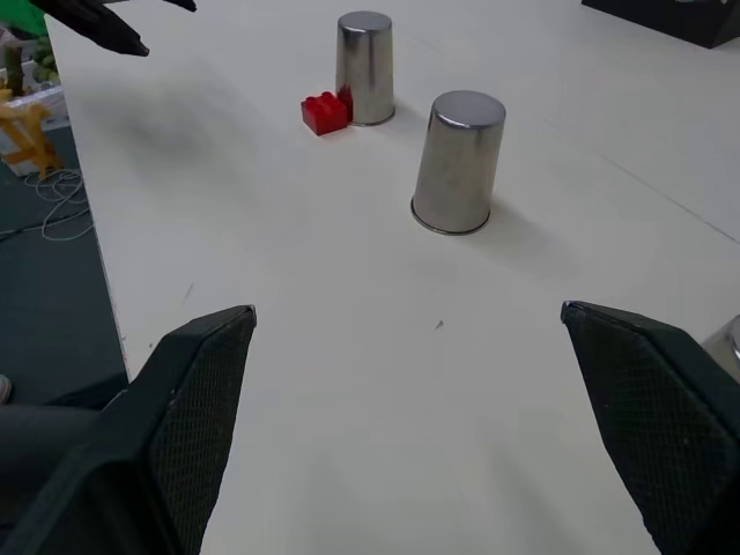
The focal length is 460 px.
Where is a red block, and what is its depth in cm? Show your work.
Position in the image: (325, 115)
Edge pixels: (303, 120), (345, 106)
Apparent span = sqrt((345 - 303)^2 + (120 - 106)^2) = 44 px
True span ≈ 3.9 cm
Distance from the camera = focal length * true span / apparent span = 460 * 3.9 / 44 = 40.8 cm
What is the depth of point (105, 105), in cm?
42.2
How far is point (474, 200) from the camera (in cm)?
29.9
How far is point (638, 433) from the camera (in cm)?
7.6
